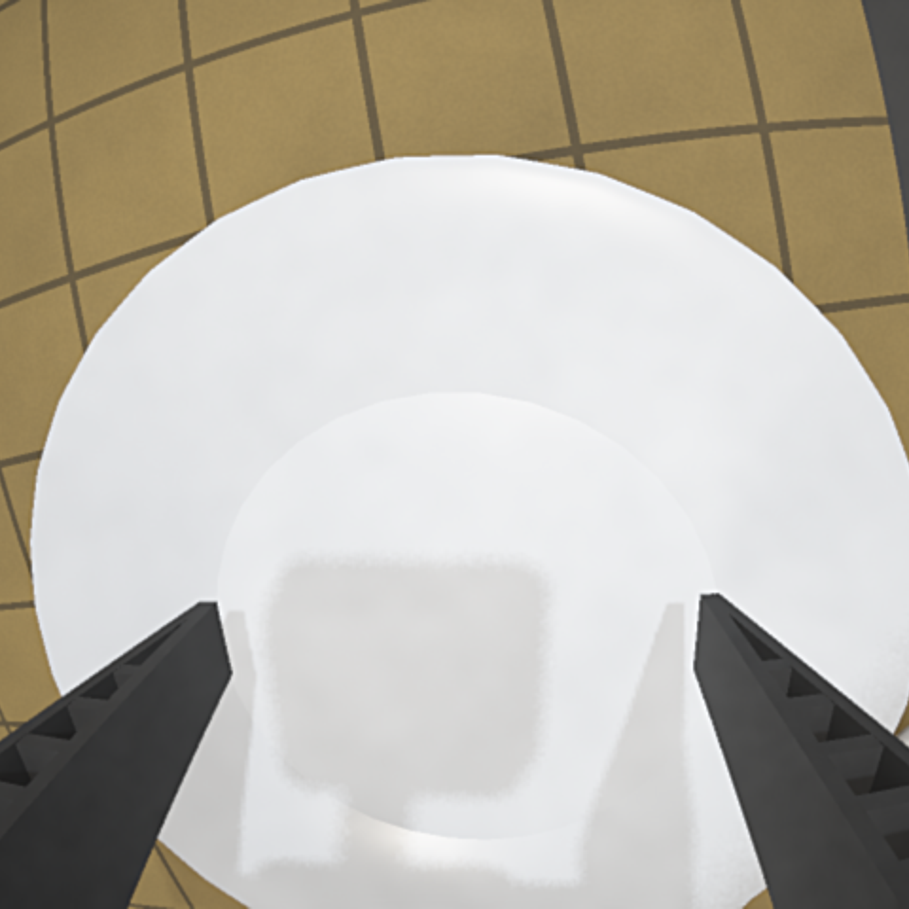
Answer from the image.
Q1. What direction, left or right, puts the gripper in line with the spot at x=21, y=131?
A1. From what I can see, left.

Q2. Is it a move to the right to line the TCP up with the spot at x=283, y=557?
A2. no

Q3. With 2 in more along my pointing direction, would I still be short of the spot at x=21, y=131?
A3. no

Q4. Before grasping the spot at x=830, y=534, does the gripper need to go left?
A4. no

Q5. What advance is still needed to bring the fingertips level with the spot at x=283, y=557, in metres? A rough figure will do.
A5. Something like 0.02 m.

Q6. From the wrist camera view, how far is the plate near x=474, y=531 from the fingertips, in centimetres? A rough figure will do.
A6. The plate near x=474, y=531 is 2 cm away.

